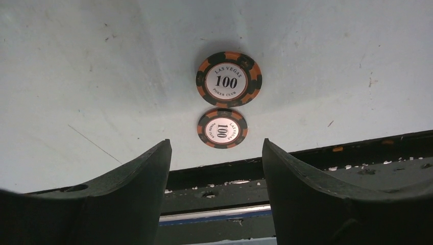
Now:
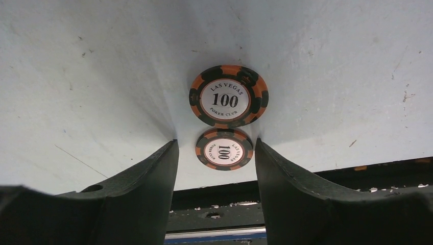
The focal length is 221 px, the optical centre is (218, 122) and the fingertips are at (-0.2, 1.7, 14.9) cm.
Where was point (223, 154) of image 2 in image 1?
[221, 133]
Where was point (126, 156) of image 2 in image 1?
[134, 135]
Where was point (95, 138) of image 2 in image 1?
[106, 118]
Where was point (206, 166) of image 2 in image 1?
[206, 144]
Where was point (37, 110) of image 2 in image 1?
[55, 90]
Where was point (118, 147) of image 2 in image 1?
[127, 126]
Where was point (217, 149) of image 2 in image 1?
[217, 128]
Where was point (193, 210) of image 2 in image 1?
[191, 189]
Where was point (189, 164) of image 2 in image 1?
[190, 142]
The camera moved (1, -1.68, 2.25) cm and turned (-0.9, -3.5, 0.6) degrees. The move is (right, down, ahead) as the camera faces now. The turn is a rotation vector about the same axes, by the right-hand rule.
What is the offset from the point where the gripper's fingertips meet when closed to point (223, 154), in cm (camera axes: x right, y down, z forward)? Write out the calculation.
In image 1: (221, 133)
Lens distortion: small
With the camera's turn undone = (221, 133) rotated by (0.9, 3.5, -0.6) degrees = (235, 129)
Parallax in y = 129 − 154 = -25 px
Pixels from centre = 129 − 122 = 7 px
Depth = (focal length × move down − pixels from centre × move ahead) ÷ parallax = (221 × (-1.68) − 7 × 2.25) ÷ (-25) = (-371.28 − 15.75) ÷ (-25) = -387.03 ÷ (-25) = 15.5 cm
Right of the camera = (x − centre x) × depth ÷ focal length = (223 − 218) × 15.5 ÷ 221 = 0.4 cm
Down from the camera = (y − centre y) × depth ÷ focal length = (154 − 122) × 15.5 ÷ 221 = 2.2 cm
Offset = (right, down, depth) − fingertips = (0.4, 2.2, 15.5) − (-0.2, 1.7, 14.9) = (0.6, 0.5, 0.6) cm
Between the fingers? yes
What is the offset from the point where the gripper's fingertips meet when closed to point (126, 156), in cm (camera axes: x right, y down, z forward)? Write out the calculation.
In image 1: (134, 135)
Lens distortion: small
With the camera's turn undone = (134, 135) rotated by (0.9, 3.5, -0.6) degrees = (149, 132)
Parallax in y = 132 − 156 = -24 px
Pixels from centre = 132 − 122 = 10 px
Depth = (focal length × move down − pixels from centre × move ahead) ÷ parallax = (221 × (-1.68) − 10 × 2.25) ÷ (-24) = (-371.28 − 22.5) ÷ (-24) = -393.78 ÷ (-24) = 16.4 cm
Right of the camera = (x − centre x) × depth ÷ focal length = (126 − 218) × 16.4 ÷ 221 = -6.8 cm
Down from the camera = (y − centre y) × depth ÷ focal length = (156 − 122) × 16.4 ÷ 221 = 2.5 cm
Offset = (right, down, depth) − fingertips = (-6.8, 2.5, 16.4) − (-0.2, 1.7, 14.9) = (-6.6, 0.8, 1.5) cm
Between the fingers? no
